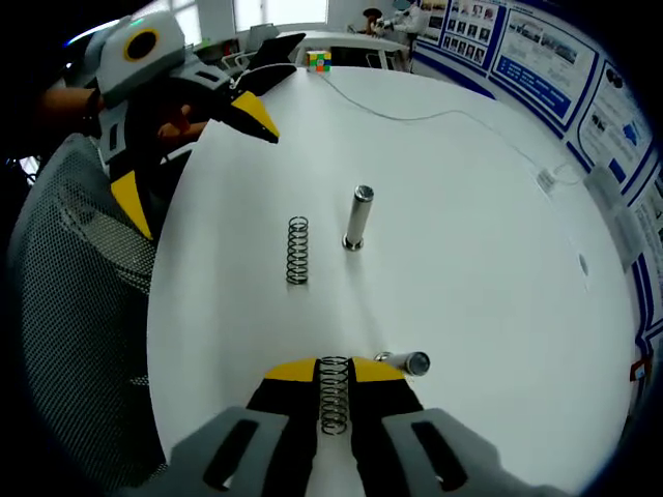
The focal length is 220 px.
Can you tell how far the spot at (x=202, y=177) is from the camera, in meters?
About 0.207 meters
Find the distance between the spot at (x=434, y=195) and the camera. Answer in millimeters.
About 208 millimeters
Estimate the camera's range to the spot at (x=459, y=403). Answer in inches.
About 4.6 inches
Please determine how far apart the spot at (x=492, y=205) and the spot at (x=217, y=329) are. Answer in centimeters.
About 31.0 centimeters
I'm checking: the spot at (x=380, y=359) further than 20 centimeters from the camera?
No
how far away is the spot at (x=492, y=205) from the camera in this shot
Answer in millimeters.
About 211 millimeters
